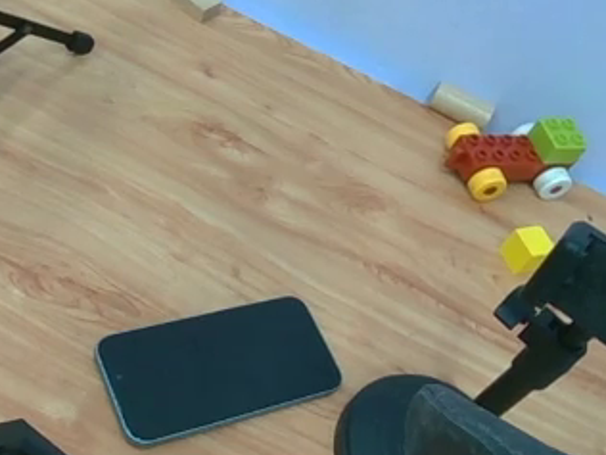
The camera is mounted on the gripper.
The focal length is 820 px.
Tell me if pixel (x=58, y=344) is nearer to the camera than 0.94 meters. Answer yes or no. yes
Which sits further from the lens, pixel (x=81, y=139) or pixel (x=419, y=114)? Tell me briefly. Of pixel (x=419, y=114) and pixel (x=81, y=139), the more distant from the viewpoint is pixel (x=419, y=114).
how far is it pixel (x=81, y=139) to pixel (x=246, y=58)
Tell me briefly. The actual distance between pixel (x=81, y=139) and pixel (x=246, y=58) is close to 0.176 meters.
